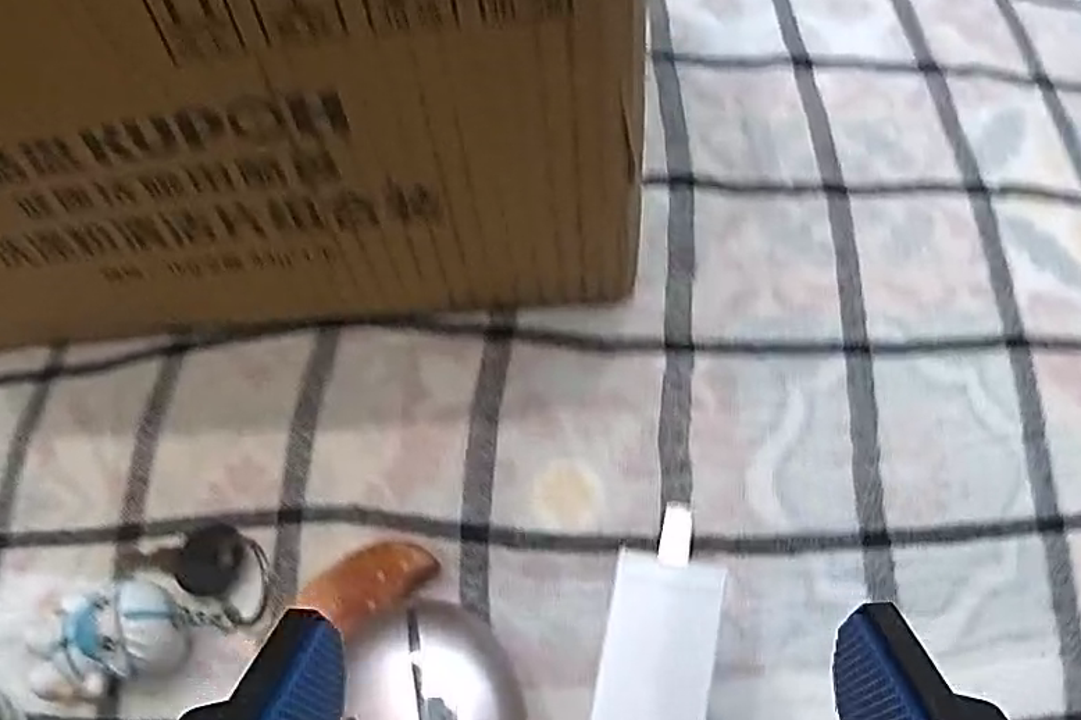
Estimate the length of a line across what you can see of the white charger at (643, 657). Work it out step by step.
Real span ≈ 2.2 cm
Endpoints: (600, 650), (713, 670)
Apparent span = √((713 - 600)² + (670 - 650)²) = 115 px
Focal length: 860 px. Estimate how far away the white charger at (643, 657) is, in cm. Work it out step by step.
Depth = focal length · real span / apparent span = 860 · 2.2 / 115 = 16.5 cm
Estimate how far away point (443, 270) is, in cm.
22.2
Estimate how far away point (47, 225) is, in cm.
18.8
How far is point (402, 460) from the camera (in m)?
0.228
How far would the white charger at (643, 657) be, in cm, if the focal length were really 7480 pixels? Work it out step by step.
Depth = focal length · real span / apparent span = 7480 · 2.2 / 115 = 143.1 cm
